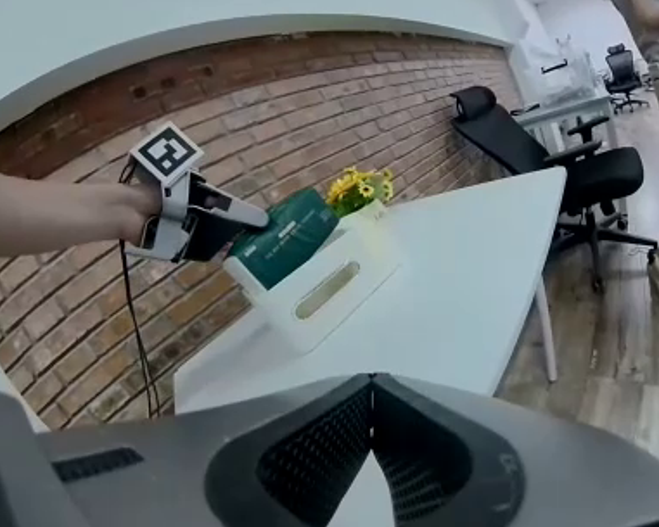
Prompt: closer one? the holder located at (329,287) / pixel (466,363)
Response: pixel (466,363)

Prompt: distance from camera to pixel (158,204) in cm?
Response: 29.4 cm

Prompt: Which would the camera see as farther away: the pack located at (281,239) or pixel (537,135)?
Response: pixel (537,135)

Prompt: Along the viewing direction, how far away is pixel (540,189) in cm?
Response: 38.0 cm

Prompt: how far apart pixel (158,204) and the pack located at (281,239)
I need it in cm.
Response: 15.9 cm

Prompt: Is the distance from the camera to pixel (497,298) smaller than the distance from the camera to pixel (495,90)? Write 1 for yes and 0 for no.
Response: 1

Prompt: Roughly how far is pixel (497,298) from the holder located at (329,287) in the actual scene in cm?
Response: 21.5 cm

